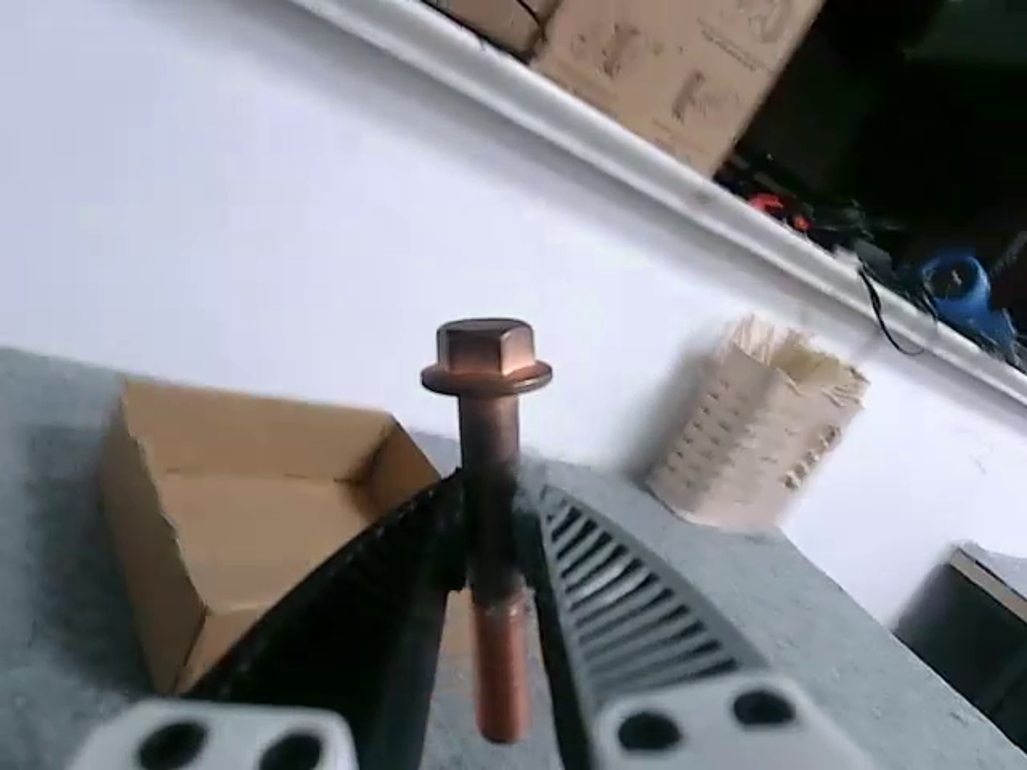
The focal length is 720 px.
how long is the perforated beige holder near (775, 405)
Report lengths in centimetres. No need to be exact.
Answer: Estimated 20 centimetres.
